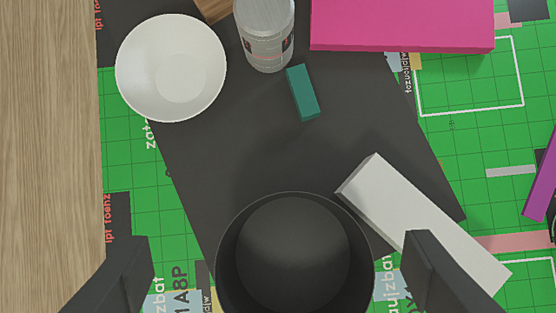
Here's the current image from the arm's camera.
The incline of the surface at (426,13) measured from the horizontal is 0 degrees.
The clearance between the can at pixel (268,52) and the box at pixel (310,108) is 9 mm.
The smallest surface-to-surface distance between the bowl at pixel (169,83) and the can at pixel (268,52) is 24 mm.
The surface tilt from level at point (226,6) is 90 degrees.
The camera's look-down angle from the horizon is 83 degrees.
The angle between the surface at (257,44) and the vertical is 0 degrees.
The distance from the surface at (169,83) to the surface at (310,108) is 197 mm.
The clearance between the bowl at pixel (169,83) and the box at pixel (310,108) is 77 mm.
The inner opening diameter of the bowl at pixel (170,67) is 138 mm.
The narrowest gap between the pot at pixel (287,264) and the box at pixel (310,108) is 98 mm.
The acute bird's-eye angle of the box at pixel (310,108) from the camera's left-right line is 72 degrees.
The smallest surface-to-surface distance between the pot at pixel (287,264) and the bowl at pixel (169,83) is 133 mm.
